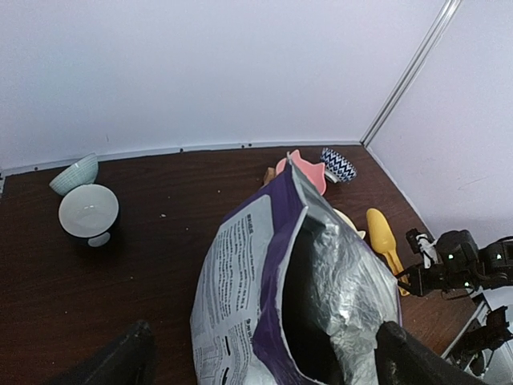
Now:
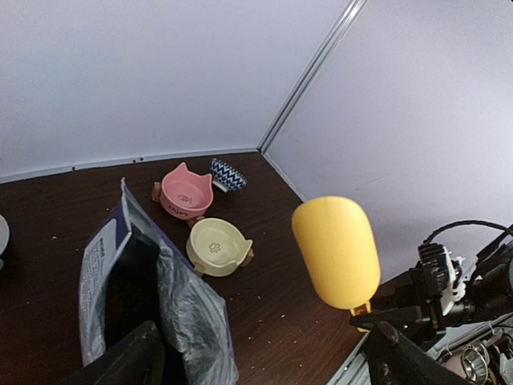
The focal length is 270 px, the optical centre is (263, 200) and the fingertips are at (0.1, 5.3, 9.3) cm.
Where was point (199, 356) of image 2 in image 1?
[354, 339]
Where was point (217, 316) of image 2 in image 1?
[386, 296]
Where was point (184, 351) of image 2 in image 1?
[333, 334]
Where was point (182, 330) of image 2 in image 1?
[340, 311]
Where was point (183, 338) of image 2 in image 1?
[337, 320]
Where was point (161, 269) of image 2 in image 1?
[321, 248]
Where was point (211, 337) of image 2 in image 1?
[372, 318]
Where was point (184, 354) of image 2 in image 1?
[332, 337]
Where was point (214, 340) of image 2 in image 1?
[376, 322]
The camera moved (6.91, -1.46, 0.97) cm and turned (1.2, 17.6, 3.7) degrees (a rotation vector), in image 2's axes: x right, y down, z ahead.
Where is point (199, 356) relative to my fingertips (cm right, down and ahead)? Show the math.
Match in image 1: (354, 339)
Lens distortion: too large to triangulate
Depth by eye ≈ 18.3 cm
Right of the camera ≈ -4.9 cm
Down from the camera ≈ 12.1 cm
Offset = (right, down, depth) - fingertips = (-4.9, 12.1, 18.3) - (0.1, 5.3, 9.3) = (-5.0, 6.8, 9.0) cm
Would the fingertips close on that exact spot? no
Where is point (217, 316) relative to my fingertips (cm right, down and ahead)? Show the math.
Match in image 1: (386, 296)
Lens distortion: too large to triangulate
Depth by eye ≈ 17.8 cm
Right of the camera ≈ -3.2 cm
Down from the camera ≈ 8.2 cm
Offset = (right, down, depth) - fingertips = (-3.2, 8.2, 17.8) - (0.1, 5.3, 9.3) = (-3.3, 2.9, 8.5) cm
Would the fingertips close on that exact spot? no
